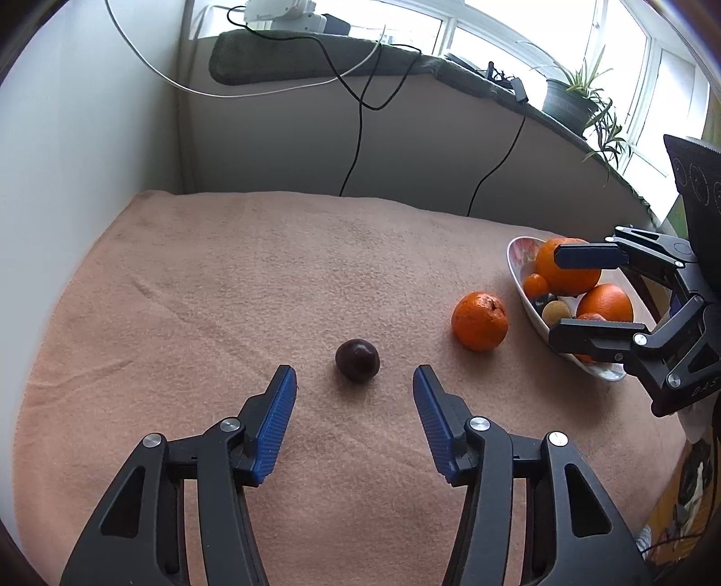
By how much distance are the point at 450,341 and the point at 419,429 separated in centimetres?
6.9

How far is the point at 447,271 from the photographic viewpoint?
23.3cm

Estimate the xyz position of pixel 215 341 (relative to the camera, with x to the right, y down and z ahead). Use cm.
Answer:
(-8.1, 2.4, 14.5)

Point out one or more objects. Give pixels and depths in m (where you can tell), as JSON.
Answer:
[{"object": "dark plum", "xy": [357, 359], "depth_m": 0.141}, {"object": "loose mandarin", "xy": [479, 321], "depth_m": 0.163}, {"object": "flowered plate", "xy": [518, 256], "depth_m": 0.236}, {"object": "pink cloth", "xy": [224, 280], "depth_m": 0.176}, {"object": "potted plant", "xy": [572, 99]}]

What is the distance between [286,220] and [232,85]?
0.246m

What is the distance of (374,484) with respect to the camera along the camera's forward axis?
110 millimetres

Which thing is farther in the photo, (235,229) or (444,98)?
(444,98)

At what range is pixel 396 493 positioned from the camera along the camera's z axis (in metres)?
0.108

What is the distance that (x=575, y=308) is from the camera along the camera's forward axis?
23.3 cm

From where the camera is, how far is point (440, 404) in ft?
0.286

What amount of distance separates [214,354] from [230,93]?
35.5 cm

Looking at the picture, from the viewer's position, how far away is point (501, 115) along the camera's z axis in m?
0.342

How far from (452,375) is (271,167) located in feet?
1.221

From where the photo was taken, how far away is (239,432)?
0.071m

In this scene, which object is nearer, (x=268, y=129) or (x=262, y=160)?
(x=268, y=129)

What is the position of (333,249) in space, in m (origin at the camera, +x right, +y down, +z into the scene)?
(-0.017, -0.041, 0.221)

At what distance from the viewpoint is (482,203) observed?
1.532 feet

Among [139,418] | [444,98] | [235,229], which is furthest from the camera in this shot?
[444,98]
